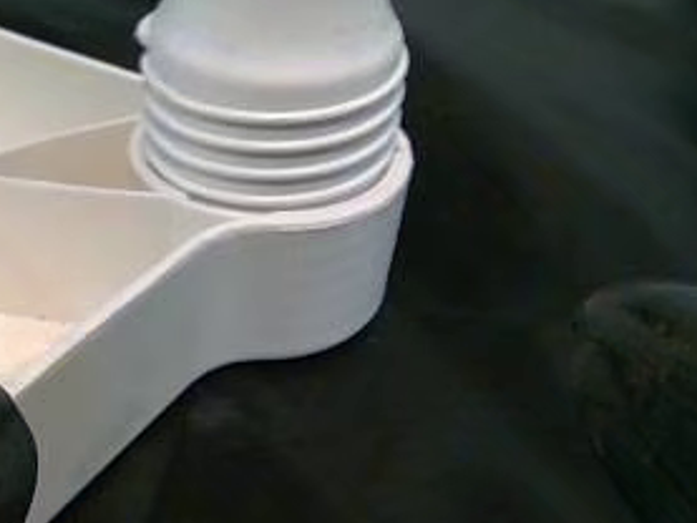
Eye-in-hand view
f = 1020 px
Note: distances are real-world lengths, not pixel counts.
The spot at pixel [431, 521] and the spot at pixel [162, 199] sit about 2.9 inches from each other.
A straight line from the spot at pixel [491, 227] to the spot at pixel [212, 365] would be 3.5 inches long.
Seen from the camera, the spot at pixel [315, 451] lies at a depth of 7.3 inches.
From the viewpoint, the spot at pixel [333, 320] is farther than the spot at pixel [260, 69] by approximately 1.1 inches.
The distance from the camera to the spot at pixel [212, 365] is 7.7 inches.
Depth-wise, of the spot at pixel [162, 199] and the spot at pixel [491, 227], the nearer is the spot at pixel [162, 199].
